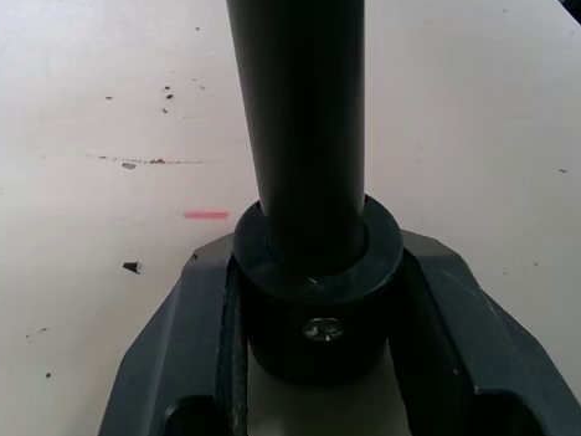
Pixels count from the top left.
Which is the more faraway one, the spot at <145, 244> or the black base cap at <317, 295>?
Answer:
The spot at <145, 244> sits farther back.
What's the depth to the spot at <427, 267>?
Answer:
I'd estimate 0.075 m.
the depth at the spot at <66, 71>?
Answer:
I'd estimate 0.181 m.
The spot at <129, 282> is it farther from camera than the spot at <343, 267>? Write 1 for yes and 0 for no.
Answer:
1
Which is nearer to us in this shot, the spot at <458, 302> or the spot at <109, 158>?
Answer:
The spot at <458, 302> is the nearer one.
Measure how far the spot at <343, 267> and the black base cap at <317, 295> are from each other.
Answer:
Roughly 0.007 m.
